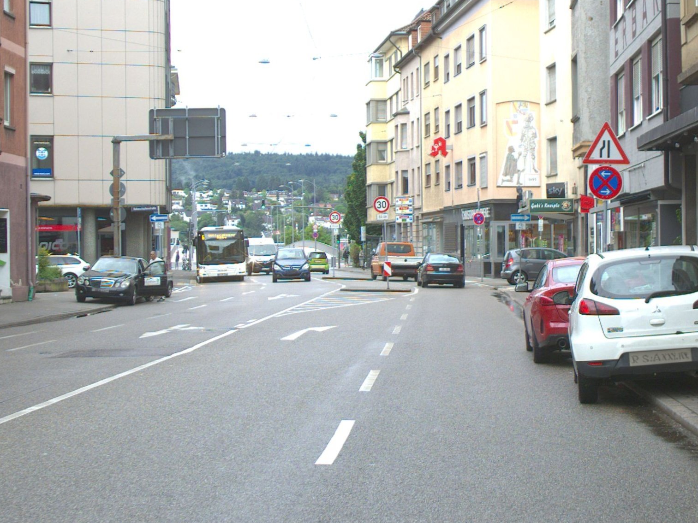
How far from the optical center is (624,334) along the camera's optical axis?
15548mm

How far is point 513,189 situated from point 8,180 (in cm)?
3788

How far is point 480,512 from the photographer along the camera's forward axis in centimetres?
939

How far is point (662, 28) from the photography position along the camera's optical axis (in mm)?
32698

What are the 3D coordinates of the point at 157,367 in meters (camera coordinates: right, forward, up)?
(-2.52, 20.71, -1.38)

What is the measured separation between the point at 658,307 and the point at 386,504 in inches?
263

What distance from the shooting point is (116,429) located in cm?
1354

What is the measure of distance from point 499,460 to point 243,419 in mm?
3306

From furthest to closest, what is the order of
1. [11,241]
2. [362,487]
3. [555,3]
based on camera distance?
[555,3], [11,241], [362,487]

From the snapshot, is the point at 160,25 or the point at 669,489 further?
the point at 160,25

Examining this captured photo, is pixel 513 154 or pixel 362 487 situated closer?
pixel 362 487

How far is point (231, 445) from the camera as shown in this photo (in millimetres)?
12429

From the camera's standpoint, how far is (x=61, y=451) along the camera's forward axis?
11.9 meters

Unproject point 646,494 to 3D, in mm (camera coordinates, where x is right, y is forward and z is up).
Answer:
(1957, 10447, -1525)

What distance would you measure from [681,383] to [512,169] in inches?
2416

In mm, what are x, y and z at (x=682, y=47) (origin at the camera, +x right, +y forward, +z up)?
(6192, 29528, 3961)

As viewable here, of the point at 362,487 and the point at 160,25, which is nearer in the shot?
the point at 362,487

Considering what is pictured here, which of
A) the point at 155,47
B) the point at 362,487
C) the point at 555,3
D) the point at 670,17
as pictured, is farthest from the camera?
the point at 155,47

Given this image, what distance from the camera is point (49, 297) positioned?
47525 mm

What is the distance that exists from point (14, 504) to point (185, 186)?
2706 inches

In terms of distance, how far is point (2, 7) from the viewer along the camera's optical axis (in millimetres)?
40876

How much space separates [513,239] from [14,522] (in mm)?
68847

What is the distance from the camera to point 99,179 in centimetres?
7184
